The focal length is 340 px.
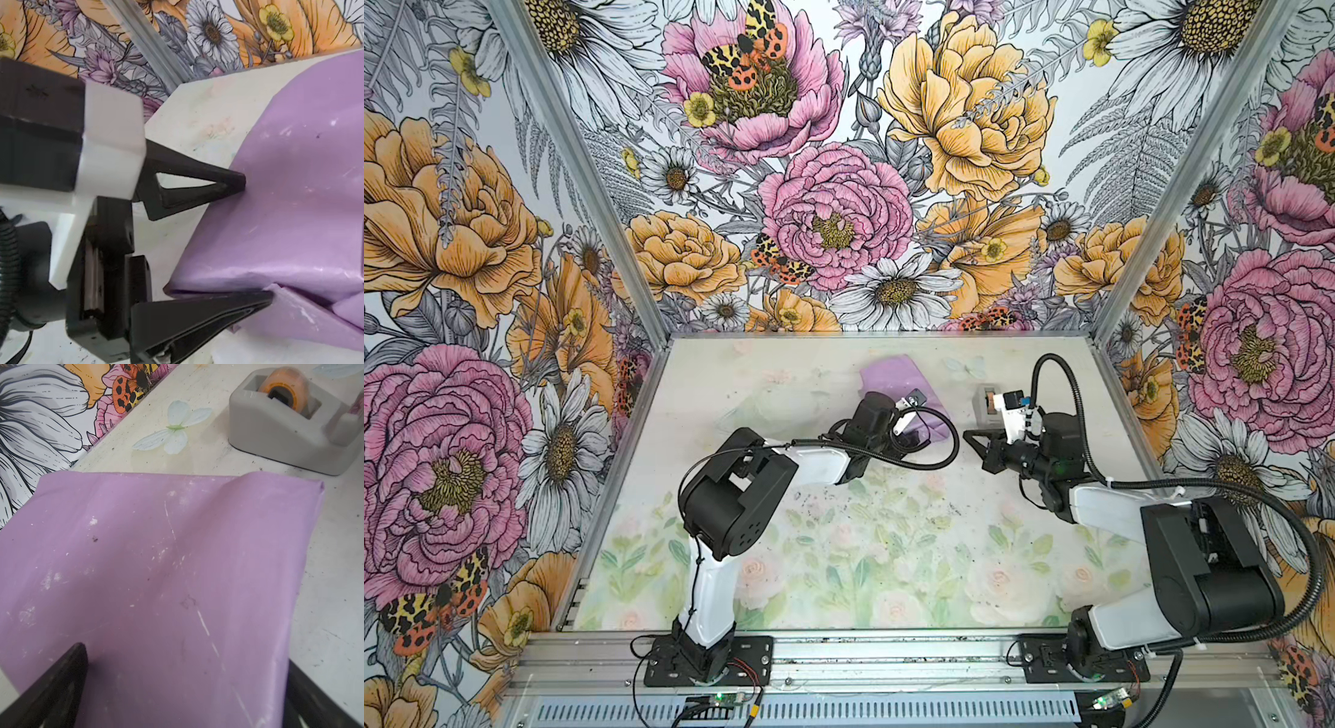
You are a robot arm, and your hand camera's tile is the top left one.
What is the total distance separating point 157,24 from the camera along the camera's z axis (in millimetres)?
831

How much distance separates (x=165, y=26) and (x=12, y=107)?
73.9 centimetres

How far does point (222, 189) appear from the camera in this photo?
24.9cm

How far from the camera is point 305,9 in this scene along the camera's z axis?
50.5 cm

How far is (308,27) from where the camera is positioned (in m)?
0.522

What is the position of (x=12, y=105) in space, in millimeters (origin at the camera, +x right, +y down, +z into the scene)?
(-48, -20, 128)

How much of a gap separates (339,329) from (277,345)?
7.7 centimetres

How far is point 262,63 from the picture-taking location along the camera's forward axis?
0.660m

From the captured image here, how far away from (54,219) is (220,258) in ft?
0.276

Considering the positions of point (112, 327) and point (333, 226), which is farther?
point (112, 327)

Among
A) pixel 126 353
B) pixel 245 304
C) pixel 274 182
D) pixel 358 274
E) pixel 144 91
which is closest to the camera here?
pixel 358 274

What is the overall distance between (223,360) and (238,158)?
0.493ft

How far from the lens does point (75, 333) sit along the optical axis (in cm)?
17.0

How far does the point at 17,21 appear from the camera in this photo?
2.524ft

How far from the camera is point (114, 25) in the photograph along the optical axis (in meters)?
0.843

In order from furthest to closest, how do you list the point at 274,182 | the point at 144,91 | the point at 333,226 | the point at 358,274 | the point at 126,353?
the point at 144,91 > the point at 274,182 > the point at 126,353 > the point at 333,226 > the point at 358,274

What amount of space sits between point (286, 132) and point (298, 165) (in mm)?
48

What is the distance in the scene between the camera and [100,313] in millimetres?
183

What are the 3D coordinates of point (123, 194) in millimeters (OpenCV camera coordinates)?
(-21, 6, 149)

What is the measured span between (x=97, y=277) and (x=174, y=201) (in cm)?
8.9

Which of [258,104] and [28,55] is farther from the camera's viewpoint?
[28,55]

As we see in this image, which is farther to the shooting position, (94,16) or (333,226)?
(94,16)

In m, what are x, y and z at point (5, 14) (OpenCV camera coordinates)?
(-0.281, -0.263, 0.762)
